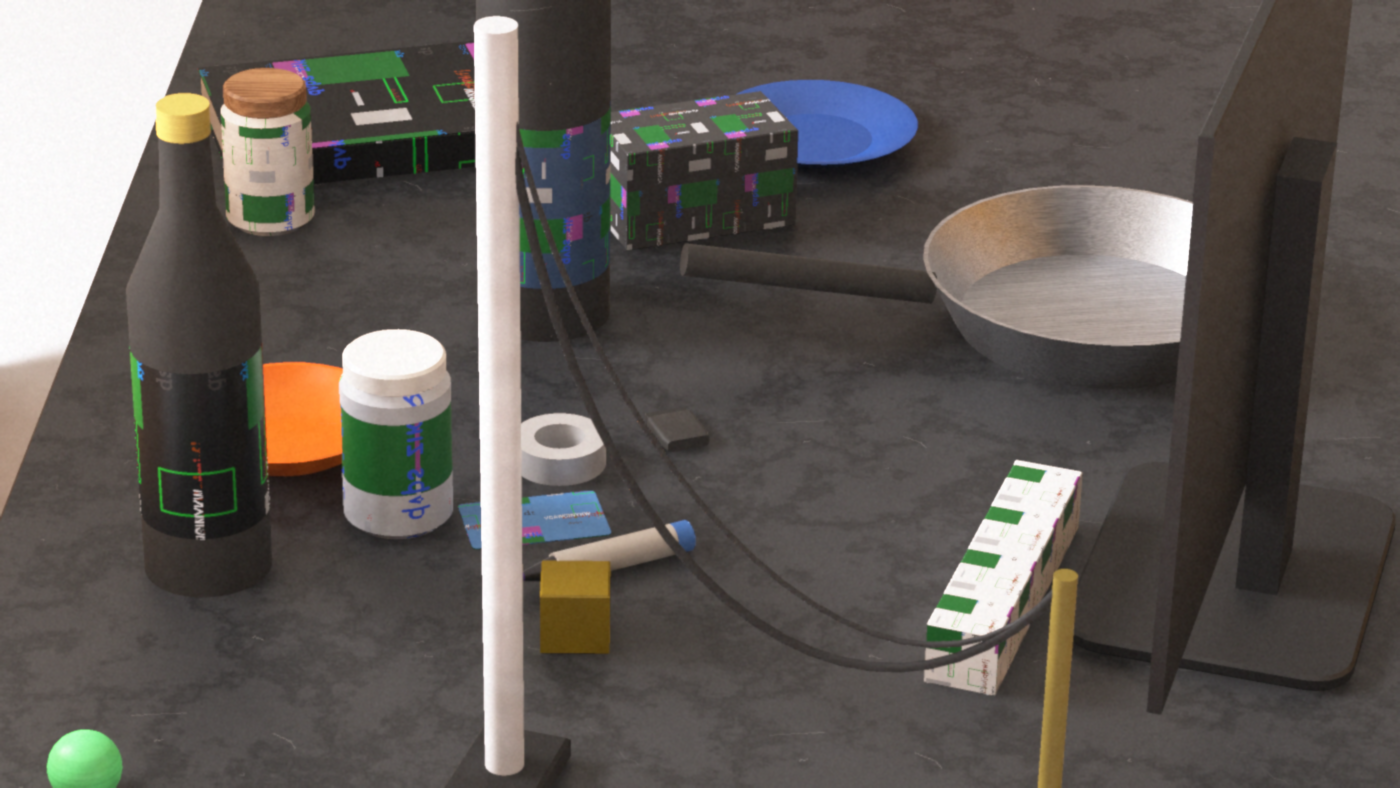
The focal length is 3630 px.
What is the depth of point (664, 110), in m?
2.583
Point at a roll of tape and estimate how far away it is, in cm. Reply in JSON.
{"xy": [561, 450], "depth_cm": 226.6}
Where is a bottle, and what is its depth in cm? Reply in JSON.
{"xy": [197, 378], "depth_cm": 207.4}
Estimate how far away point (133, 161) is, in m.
4.123
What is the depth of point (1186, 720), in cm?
204.7
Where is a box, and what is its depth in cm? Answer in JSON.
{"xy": [701, 170], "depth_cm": 254.5}
